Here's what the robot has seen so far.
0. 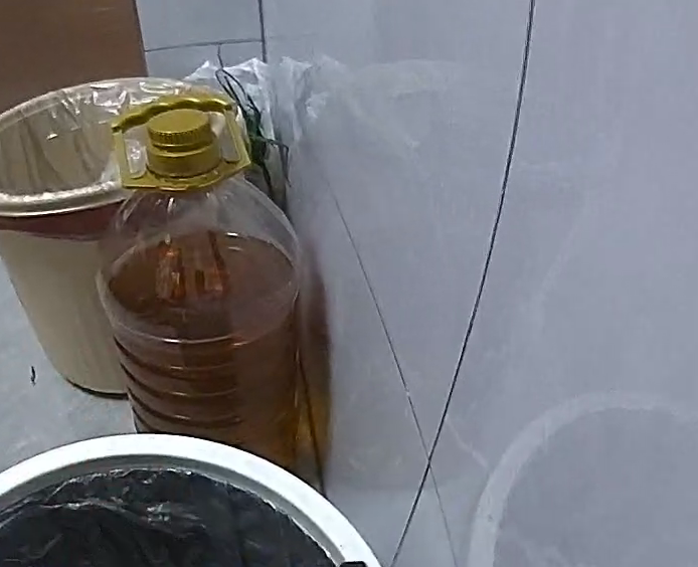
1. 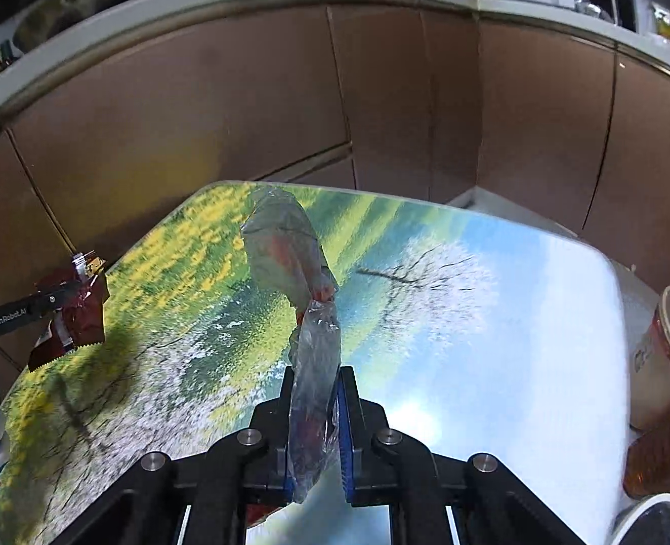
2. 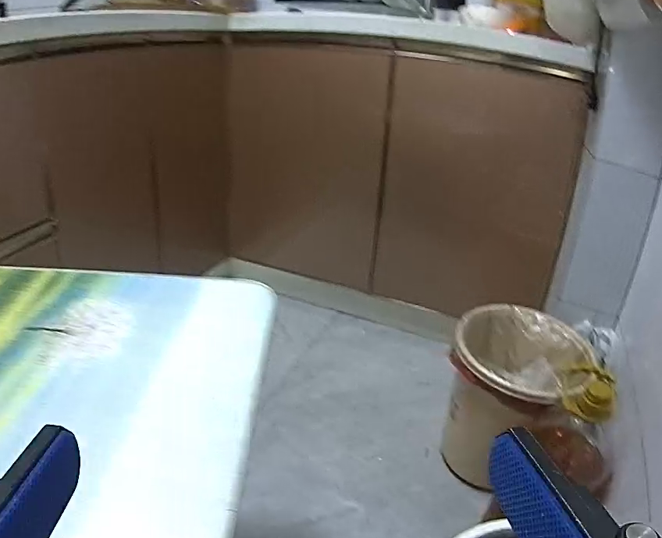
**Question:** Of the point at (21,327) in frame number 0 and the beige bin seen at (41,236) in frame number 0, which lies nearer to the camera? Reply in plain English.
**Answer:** Looks like the beige bin seen at (41,236) in frame number 0.

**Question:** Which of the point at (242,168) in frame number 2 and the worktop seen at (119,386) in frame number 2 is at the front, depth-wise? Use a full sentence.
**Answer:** The nearer one is the worktop seen at (119,386) in frame number 2.

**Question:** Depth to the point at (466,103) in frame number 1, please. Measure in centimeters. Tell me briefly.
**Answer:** I'd say 81.8 cm.

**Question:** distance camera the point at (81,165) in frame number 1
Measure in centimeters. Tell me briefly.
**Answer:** About 32.1 cm.

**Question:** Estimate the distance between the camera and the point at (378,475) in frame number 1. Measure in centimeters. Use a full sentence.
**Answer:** The camera is 6.4 cm from the point at (378,475) in frame number 1.

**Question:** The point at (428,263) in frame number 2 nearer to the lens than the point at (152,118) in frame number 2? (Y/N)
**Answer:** N

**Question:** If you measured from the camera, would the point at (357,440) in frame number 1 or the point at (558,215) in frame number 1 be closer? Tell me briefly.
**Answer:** The point at (357,440) in frame number 1.

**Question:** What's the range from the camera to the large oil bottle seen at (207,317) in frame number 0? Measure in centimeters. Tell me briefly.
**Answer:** Depth: 43.1 cm.

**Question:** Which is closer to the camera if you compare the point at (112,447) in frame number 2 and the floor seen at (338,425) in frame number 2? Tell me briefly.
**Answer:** The point at (112,447) in frame number 2, it seems.

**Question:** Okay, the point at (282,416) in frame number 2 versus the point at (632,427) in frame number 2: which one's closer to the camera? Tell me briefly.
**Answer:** Pretty sure it's the point at (632,427) in frame number 2.

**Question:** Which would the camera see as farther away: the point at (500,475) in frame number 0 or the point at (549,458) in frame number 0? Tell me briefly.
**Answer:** I'd go with the point at (500,475) in frame number 0.

